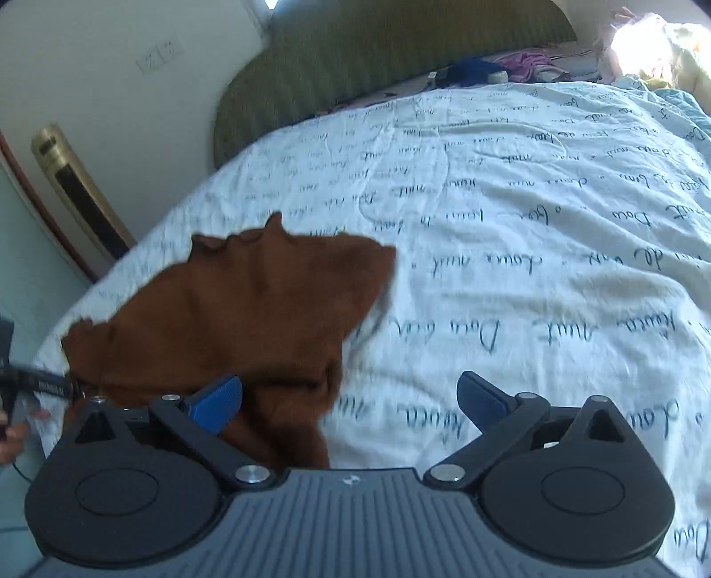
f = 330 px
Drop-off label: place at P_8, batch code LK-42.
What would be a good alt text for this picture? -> A brown cloth lies crumpled on a bed with a white sheet covered in dark cursive-style writing, seen from above a robotic gripper.
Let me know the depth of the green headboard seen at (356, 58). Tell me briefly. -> It's roughly 1033mm from the lens.
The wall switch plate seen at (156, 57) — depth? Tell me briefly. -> Maybe 813mm.
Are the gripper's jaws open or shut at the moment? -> The gripper is open, with a wide gap between its two jaws.
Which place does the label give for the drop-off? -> The label gives P_8 as the drop-off place.
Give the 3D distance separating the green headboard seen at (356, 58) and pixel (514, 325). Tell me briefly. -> ~1260mm
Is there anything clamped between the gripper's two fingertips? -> No, nothing is clamped between the fingertips.
